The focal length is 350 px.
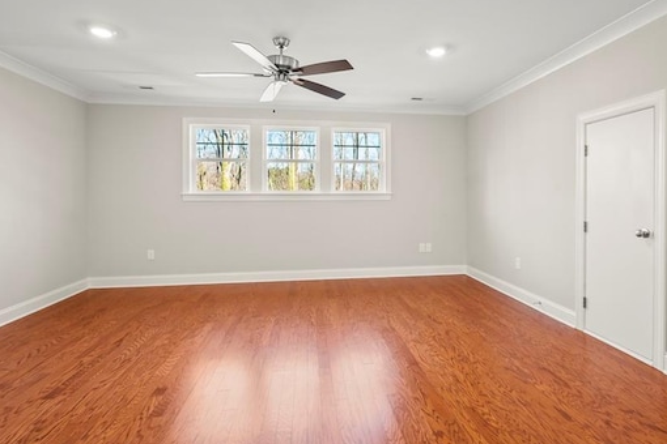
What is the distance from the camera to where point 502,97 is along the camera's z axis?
4233 millimetres

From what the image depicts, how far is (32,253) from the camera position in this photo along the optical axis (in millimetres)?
4088

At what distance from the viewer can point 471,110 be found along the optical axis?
5.10 meters

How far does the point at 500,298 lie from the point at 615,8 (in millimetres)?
3094

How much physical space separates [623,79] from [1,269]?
19.2ft

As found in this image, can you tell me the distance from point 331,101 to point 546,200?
122 inches

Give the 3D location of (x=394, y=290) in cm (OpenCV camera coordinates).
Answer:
(83, 90, 458)

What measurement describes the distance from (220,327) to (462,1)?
3429mm

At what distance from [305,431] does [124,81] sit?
4.39m

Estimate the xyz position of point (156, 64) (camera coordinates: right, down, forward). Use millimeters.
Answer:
(-1815, -1646, 3711)

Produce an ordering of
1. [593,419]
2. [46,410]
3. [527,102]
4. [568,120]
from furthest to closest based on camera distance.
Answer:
[527,102] → [568,120] → [46,410] → [593,419]

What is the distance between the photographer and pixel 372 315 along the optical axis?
366 centimetres

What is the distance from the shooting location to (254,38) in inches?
117

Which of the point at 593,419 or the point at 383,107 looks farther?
the point at 383,107

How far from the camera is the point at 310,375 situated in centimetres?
249

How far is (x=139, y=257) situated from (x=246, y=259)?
1436mm

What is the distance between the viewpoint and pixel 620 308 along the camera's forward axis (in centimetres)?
264

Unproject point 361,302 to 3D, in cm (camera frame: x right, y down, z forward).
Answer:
(36, 94, 411)

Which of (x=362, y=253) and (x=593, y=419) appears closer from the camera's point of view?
(x=593, y=419)

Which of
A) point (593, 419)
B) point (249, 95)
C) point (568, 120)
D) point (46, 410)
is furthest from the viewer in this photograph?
point (249, 95)

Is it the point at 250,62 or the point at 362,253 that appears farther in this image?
the point at 362,253

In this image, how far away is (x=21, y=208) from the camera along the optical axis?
3.92 meters

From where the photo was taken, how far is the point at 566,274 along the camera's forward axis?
3238 mm
